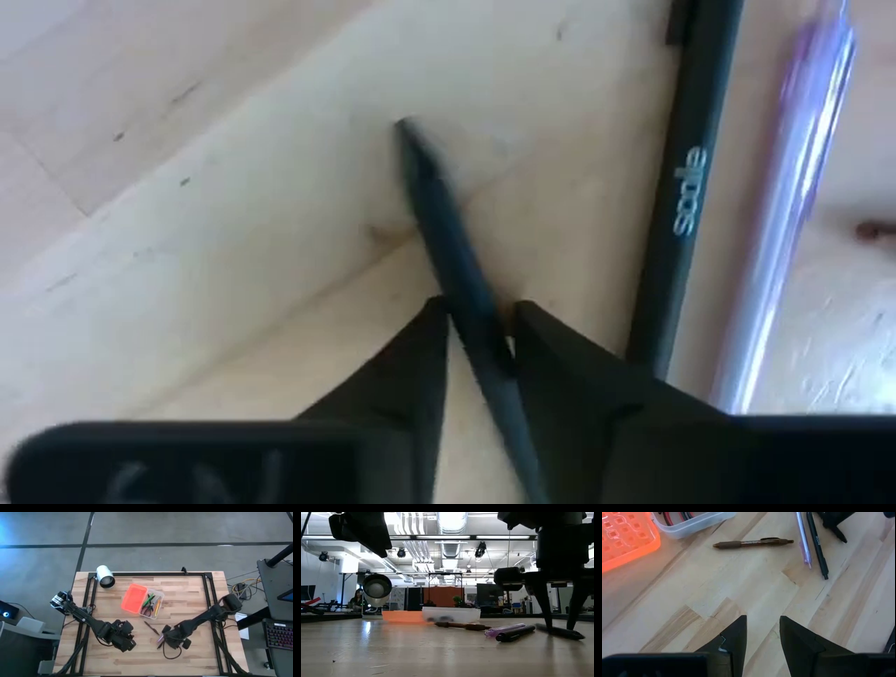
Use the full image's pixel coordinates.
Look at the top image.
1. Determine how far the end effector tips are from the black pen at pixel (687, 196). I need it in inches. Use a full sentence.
The distance from the fingertips to the black pen at pixel (687, 196) is 2.0 inches.
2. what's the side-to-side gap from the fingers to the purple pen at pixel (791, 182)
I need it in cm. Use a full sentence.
With respect to the gripper tips, the lateral displacement of the purple pen at pixel (791, 182) is 5.1 centimeters right.
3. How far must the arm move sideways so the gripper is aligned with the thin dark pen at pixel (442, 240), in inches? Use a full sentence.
Seen from the wrist camera, the thin dark pen at pixel (442, 240) is offset from the fingertips by 0.4 inches left.
